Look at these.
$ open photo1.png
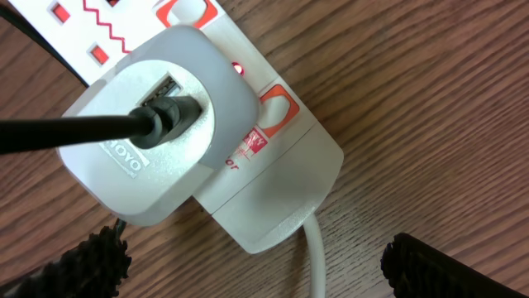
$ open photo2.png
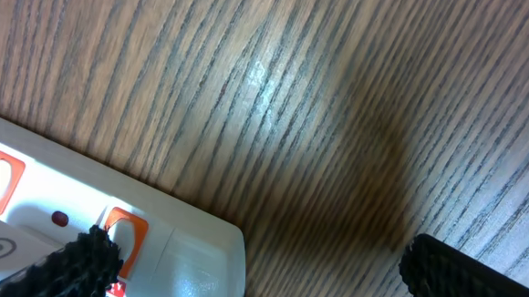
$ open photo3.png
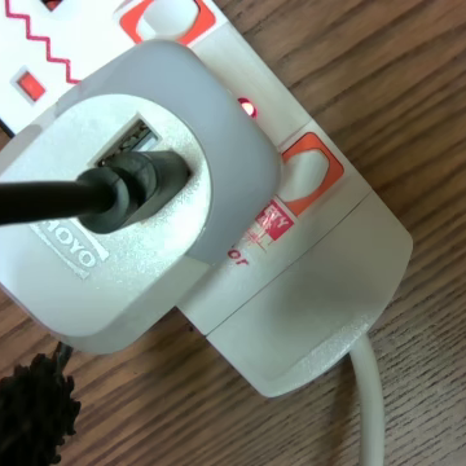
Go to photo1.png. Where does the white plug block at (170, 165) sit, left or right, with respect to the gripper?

left

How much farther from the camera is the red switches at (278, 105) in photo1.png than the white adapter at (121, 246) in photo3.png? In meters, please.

0.032 m

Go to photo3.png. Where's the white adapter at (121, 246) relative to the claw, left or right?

left

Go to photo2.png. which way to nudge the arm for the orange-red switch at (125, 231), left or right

left

